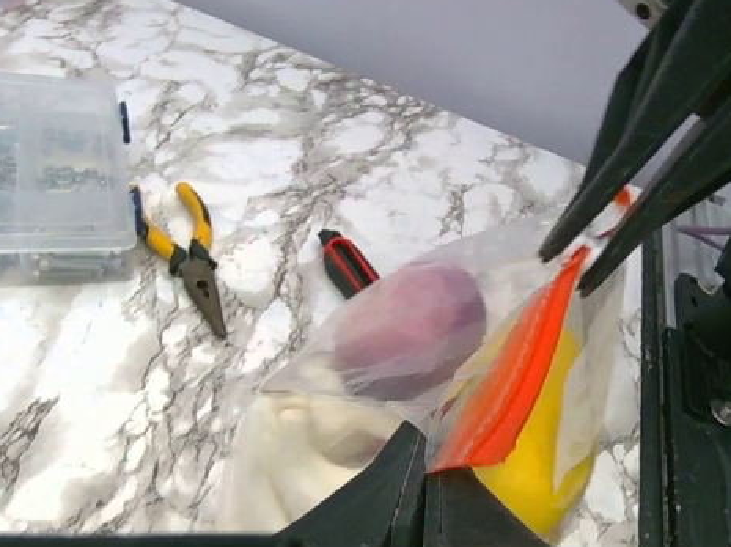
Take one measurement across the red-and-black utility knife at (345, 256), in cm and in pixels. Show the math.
Real size ~ 3.2 cm
Endpoints: (326, 272), (357, 248)
Size in the image = sqrt((357 - 326)**2 + (272 - 248)**2) = 39 px
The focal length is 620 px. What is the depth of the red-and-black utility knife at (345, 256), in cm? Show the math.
Depth = focal length * real size / size in the image = 620 * 3.2 / 39 = 50.9 cm
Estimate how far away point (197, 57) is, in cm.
66.6
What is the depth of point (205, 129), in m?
0.581
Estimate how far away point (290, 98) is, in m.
0.665
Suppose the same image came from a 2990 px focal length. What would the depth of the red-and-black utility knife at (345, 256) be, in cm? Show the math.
Depth = focal length * real size / size in the image = 2990 * 3.2 / 39 = 245.3 cm
